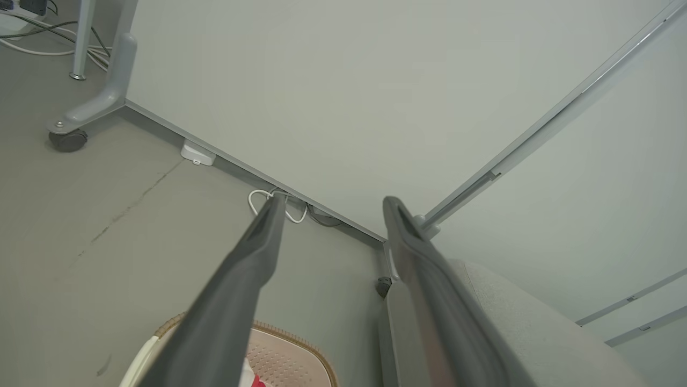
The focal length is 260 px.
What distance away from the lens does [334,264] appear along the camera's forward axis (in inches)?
33.56

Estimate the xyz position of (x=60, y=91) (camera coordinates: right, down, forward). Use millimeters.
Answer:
(-765, -257, 670)

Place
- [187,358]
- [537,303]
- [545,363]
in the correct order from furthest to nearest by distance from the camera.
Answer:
1. [537,303]
2. [545,363]
3. [187,358]

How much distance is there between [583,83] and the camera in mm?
654

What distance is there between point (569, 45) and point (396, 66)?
41.5cm

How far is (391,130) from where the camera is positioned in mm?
736

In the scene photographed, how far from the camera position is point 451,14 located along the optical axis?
1.879 ft

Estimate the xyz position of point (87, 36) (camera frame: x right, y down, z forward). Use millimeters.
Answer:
(-716, -419, 692)

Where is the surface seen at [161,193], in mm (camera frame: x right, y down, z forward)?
(-455, 18, 652)

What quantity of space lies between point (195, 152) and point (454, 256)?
39.07 inches

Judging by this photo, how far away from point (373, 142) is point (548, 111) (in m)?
0.48

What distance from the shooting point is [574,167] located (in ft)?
2.58

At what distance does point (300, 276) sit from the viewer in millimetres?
741

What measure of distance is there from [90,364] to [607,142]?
1282 mm

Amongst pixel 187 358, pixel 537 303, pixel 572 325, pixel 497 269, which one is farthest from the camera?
pixel 497 269

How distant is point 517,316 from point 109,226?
85.6 centimetres

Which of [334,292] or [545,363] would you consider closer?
[545,363]

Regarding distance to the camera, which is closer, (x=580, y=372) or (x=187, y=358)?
(x=187, y=358)

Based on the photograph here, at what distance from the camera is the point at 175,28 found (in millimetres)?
593

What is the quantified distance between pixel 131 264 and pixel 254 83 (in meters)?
0.49

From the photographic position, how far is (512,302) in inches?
21.85

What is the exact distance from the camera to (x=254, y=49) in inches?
24.38

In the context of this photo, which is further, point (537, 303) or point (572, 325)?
point (572, 325)
